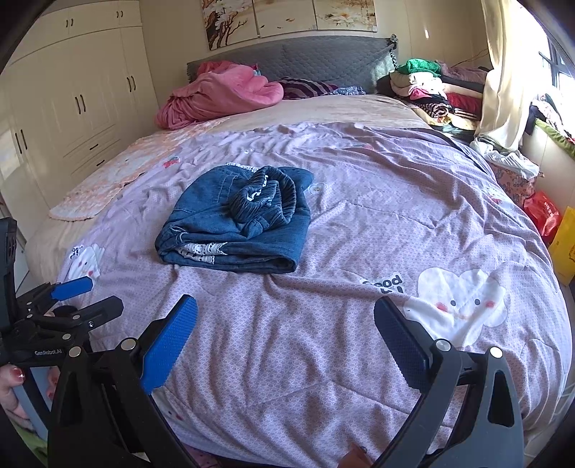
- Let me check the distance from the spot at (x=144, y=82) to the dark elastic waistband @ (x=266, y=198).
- 3103 mm.
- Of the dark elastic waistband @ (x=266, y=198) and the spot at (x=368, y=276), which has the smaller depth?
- The spot at (x=368, y=276).
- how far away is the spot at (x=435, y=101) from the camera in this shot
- 1067 mm.
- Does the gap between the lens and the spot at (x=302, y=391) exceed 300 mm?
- No.
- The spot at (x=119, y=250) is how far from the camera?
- 306 mm.
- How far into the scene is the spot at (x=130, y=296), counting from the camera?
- 238 mm.
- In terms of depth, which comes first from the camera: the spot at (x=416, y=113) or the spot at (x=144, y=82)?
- The spot at (x=416, y=113).
